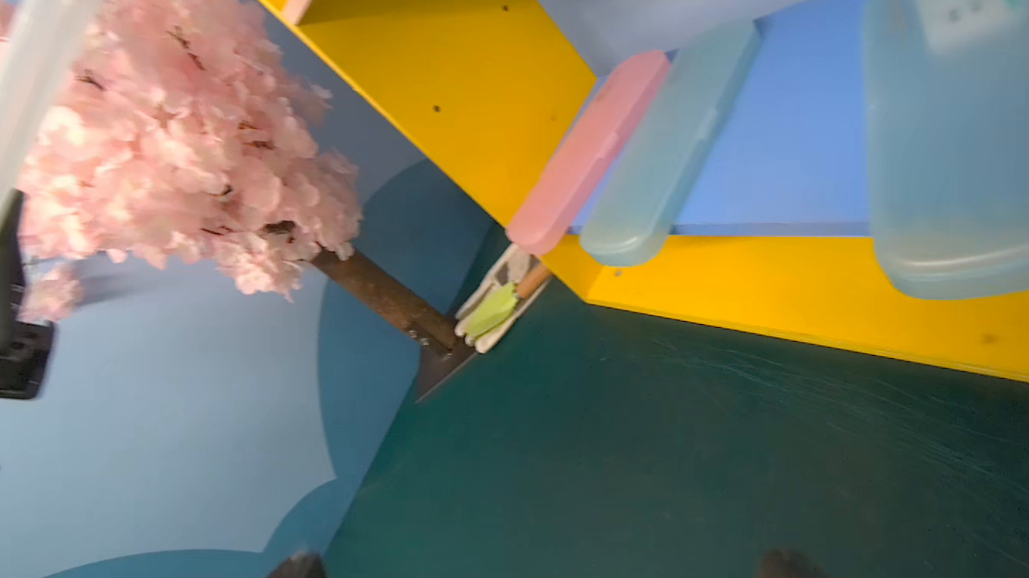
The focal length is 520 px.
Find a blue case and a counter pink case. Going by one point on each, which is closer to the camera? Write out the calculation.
Blue case: at (989, 187), depth ≈ 21.3 cm
Counter pink case: at (599, 135), depth ≈ 48.0 cm
Compare the depths: 21.3 < 48.0
Closer: blue case
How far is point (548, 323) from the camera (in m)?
0.658
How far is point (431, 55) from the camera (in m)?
0.488
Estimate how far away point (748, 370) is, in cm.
42.8
